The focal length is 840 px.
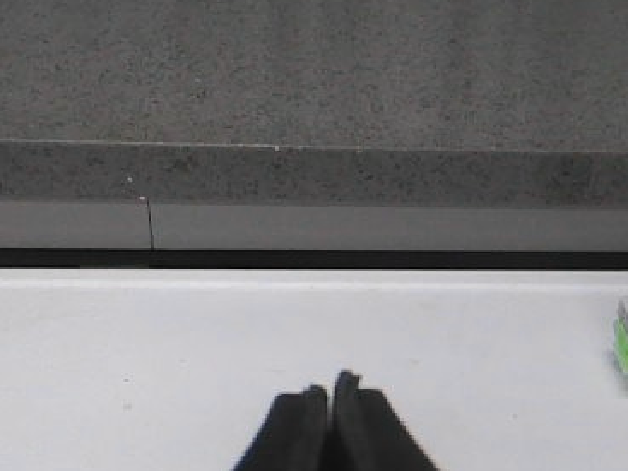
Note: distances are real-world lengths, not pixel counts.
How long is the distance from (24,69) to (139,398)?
24.0 centimetres

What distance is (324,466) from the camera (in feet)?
0.341

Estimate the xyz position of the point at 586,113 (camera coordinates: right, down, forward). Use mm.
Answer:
(176, -78, 543)

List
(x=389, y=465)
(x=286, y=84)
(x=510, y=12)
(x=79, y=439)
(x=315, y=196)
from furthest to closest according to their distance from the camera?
(x=510, y=12) > (x=286, y=84) > (x=315, y=196) > (x=79, y=439) > (x=389, y=465)

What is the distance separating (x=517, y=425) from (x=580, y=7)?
387 mm

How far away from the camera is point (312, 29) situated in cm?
63.3

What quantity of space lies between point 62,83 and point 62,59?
0.035 m

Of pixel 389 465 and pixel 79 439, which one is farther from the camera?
pixel 79 439

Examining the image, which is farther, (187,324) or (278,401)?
(187,324)

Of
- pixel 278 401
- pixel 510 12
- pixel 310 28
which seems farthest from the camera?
pixel 510 12

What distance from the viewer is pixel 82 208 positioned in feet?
1.710

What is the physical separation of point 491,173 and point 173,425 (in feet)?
0.783

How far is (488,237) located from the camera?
0.548 meters

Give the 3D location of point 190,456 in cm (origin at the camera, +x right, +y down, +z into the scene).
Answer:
(-6.4, 11.4, 43.3)

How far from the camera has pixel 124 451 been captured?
0.435 meters

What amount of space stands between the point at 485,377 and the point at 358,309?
3.59 inches

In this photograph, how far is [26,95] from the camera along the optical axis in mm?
532

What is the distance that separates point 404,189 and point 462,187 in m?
0.036

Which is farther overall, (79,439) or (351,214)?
(351,214)

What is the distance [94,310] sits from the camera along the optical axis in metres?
0.519

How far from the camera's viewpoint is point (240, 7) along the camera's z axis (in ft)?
2.174

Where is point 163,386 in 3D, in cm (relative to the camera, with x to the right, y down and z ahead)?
(-8.4, 8.5, 47.1)

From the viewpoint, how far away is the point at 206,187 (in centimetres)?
51.2
